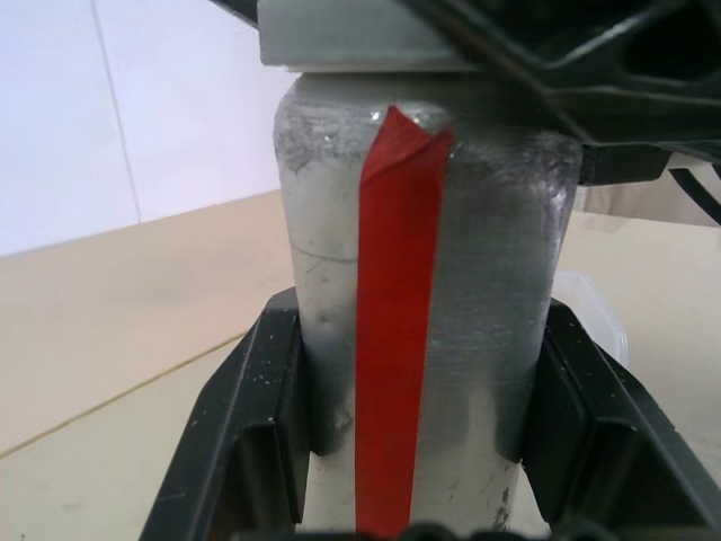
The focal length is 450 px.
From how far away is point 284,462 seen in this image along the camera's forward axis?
0.203 feet

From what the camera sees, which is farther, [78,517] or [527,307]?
[78,517]

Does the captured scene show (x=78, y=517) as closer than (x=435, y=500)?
No

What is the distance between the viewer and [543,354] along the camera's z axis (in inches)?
2.82

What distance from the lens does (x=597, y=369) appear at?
6.6cm

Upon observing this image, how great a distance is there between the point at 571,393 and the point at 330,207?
4.3 cm

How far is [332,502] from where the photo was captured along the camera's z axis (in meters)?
0.082

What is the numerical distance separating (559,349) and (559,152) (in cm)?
3.1

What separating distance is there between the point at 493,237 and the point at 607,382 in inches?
1.12

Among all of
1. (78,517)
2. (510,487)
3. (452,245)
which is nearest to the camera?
(452,245)

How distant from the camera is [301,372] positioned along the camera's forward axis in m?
0.071

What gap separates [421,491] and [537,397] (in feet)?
0.083

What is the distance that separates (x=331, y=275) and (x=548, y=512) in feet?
0.169

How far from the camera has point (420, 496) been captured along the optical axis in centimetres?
7.5

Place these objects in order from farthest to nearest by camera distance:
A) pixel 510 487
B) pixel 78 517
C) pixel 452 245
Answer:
1. pixel 78 517
2. pixel 510 487
3. pixel 452 245

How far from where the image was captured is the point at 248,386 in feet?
0.211

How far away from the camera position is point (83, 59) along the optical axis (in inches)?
22.71

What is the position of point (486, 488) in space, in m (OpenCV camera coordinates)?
(0.022, 0.038, 0.077)

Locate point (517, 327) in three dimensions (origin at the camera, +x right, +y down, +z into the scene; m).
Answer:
(0.022, 0.008, 0.064)

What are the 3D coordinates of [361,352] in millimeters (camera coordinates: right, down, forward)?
(0, 11, 62)

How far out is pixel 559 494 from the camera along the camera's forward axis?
0.218 ft

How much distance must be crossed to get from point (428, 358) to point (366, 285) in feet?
0.048
